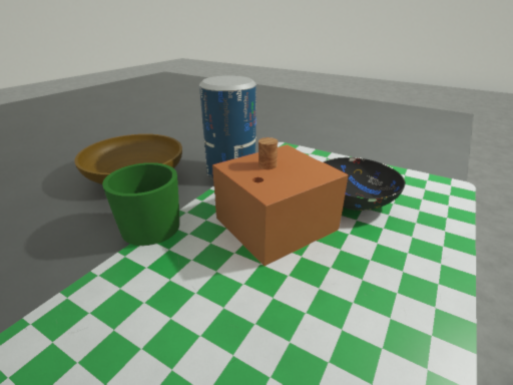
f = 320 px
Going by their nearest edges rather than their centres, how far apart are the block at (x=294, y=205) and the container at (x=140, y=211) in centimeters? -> 3.5 centimeters
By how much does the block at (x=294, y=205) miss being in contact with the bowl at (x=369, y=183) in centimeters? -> 0.6 centimeters
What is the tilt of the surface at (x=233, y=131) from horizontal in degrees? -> 90 degrees
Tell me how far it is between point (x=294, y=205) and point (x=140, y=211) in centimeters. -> 13.4 centimeters
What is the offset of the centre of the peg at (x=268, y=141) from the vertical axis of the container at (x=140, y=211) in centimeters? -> 12.0 centimeters
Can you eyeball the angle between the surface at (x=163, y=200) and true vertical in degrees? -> 3 degrees
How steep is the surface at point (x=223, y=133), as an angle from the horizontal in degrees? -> 90 degrees
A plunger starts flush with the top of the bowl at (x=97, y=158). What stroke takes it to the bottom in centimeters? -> 3.2 centimeters
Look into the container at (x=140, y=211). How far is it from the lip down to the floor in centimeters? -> 5.1 centimeters
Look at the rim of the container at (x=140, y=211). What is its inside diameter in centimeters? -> 5.8 centimeters
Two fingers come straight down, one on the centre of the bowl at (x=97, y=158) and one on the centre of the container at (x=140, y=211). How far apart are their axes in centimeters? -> 13.3 centimeters
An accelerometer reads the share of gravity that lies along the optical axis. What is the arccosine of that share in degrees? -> 59 degrees
